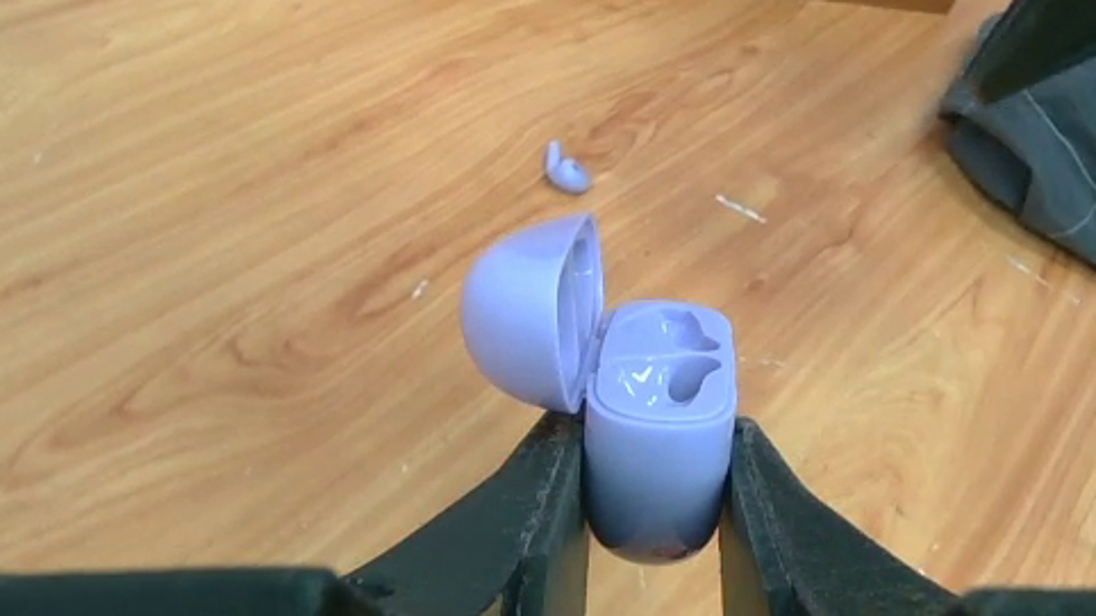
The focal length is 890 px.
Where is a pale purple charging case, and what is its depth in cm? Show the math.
Location: (649, 367)
Opposite edges: (522, 229), (720, 510)
Span in the image = √((720 − 522)² + (510 − 229)²) = 344 px
Real span ≈ 4.7 cm
Distance = focal length × real span ÷ span in the image = 890 × 4.7 ÷ 344 = 12.2 cm
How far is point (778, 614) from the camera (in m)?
0.069
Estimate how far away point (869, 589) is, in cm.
7.6
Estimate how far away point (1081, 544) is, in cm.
34.4
